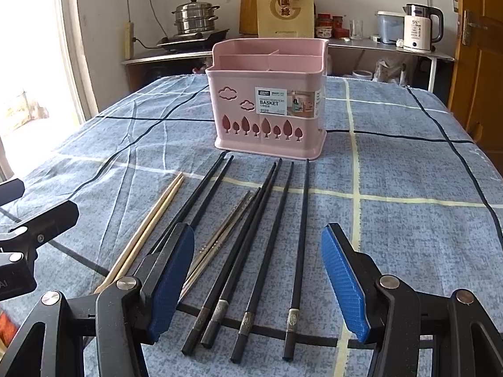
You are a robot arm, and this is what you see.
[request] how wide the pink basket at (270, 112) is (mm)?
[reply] approx. 143 millimeters
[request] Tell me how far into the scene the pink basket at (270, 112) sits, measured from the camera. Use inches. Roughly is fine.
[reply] approx. 13 inches
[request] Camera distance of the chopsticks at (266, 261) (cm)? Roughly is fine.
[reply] approx. 21 centimeters
